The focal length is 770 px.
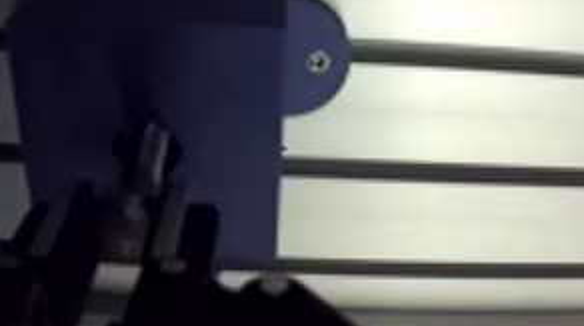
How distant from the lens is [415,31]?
263 millimetres

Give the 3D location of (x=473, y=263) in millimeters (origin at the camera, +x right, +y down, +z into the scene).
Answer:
(78, 43, 322)

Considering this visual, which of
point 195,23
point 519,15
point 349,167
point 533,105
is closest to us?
point 195,23

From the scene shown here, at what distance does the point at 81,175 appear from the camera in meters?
0.21

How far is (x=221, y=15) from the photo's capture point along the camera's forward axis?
0.20m

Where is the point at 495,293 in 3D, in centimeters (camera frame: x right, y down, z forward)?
(9.1, 5.9, 33.3)

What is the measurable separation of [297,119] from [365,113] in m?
0.03

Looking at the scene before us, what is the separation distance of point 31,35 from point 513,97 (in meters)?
0.17

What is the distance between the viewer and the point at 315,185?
30.0 centimetres

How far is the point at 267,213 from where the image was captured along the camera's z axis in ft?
0.72

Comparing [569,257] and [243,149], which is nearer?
[243,149]

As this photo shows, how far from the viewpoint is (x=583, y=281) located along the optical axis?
1.083 feet

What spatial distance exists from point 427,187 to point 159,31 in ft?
0.48

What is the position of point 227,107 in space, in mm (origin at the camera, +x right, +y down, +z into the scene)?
(-17, -15, 201)

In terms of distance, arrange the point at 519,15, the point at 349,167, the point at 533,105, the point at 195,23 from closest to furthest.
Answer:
the point at 195,23 < the point at 519,15 < the point at 533,105 < the point at 349,167

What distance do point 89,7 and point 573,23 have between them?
6.63 inches

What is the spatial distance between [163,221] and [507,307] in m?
0.23

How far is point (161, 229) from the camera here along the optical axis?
0.15 meters

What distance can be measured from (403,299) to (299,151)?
0.299 ft

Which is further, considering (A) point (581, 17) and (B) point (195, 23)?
(A) point (581, 17)

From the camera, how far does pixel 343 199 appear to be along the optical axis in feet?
1.00

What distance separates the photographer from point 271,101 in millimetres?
200

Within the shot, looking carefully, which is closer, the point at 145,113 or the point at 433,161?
the point at 145,113
